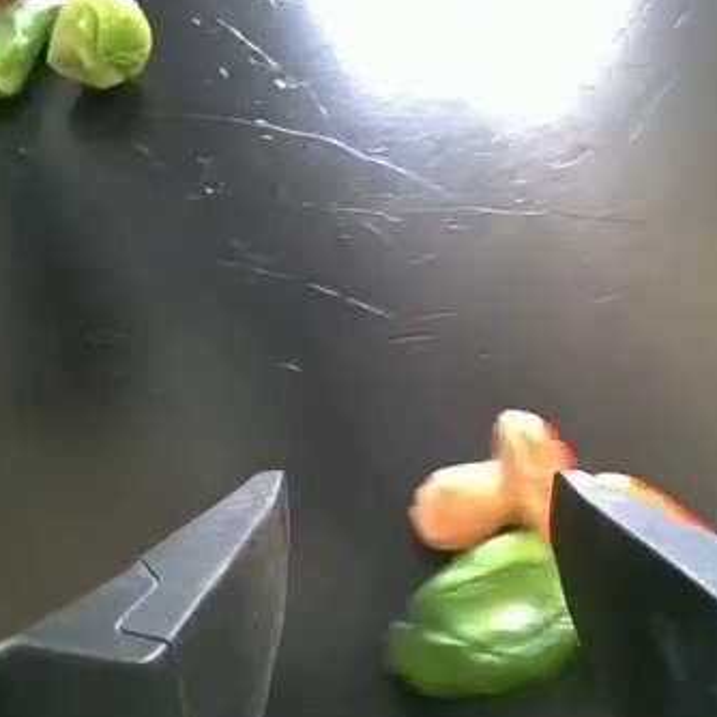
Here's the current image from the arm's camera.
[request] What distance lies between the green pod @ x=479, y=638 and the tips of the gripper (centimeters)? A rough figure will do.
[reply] 3 cm
